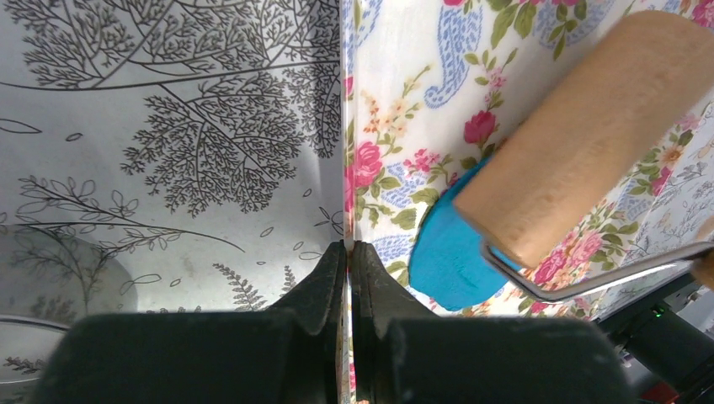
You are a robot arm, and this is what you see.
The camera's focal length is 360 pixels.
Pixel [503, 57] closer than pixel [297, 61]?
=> No
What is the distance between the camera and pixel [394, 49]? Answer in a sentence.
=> It's roughly 0.114 meters from the lens.
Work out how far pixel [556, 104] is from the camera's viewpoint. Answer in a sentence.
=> It's 0.131 meters away.
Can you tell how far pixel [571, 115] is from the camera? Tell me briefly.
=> 0.126 meters or so.
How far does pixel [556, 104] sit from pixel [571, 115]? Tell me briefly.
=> 0.008 meters
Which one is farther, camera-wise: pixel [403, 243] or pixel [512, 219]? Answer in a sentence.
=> I'd go with pixel [403, 243].
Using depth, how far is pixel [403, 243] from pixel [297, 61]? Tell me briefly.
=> Roughly 0.091 meters.
